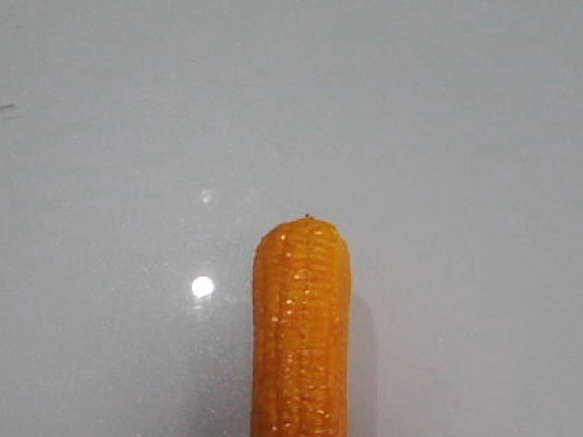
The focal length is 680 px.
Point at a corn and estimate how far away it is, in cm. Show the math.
Location: (303, 259)
Endpoints: (253, 376), (346, 377)
Size in pixels = sqrt((346 - 253)^2 + (377 - 376)^2) = 93 px
Actual size ≈ 3.8 cm
Distance from the camera = focal length * actual size / size in pixels = 680 * 3.8 / 93 = 27.8 cm
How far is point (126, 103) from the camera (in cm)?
40.2
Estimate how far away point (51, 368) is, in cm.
32.6
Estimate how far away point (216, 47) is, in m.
0.417
